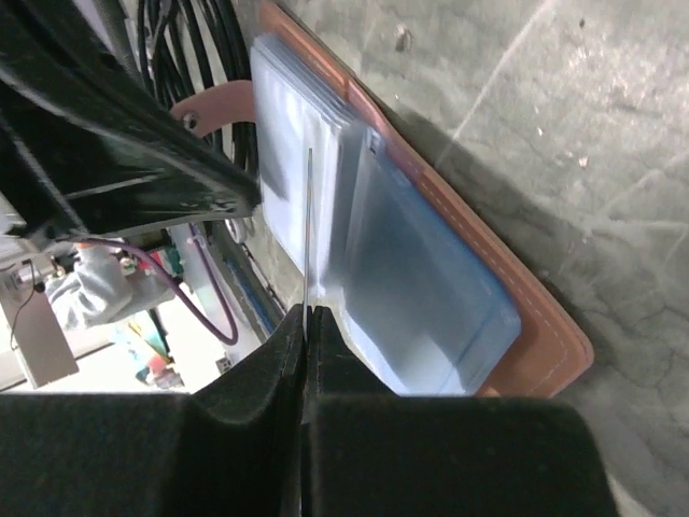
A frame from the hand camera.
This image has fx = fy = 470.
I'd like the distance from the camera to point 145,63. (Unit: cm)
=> 32.4 centimetres.
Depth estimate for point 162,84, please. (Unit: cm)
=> 34.0 centimetres.
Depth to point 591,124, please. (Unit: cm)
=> 8.2 centimetres.
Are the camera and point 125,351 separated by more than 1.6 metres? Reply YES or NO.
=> YES.
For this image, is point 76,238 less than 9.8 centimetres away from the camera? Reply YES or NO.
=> NO.
